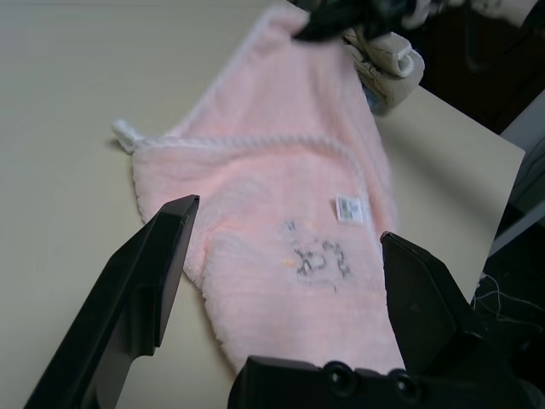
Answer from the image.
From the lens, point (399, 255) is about 11.2 centimetres away.
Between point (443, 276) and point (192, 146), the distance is 24.6 centimetres.
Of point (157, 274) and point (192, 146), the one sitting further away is point (192, 146).
